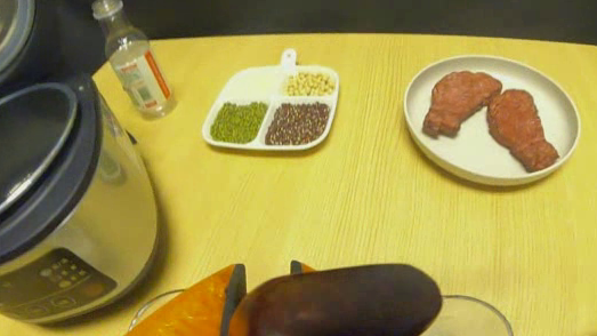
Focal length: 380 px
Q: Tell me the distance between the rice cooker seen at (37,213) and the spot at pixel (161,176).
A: Approx. 0.237 metres.
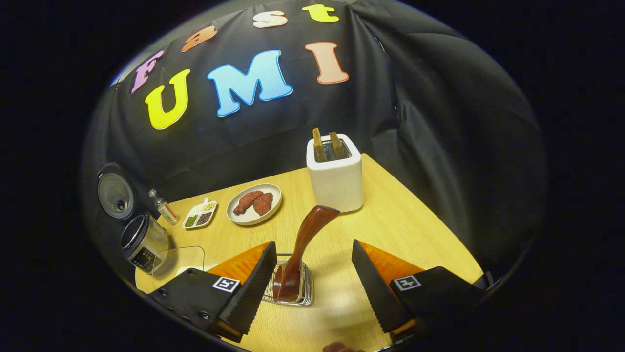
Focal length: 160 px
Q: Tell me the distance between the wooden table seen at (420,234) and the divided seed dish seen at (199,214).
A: Approx. 0.743 metres.
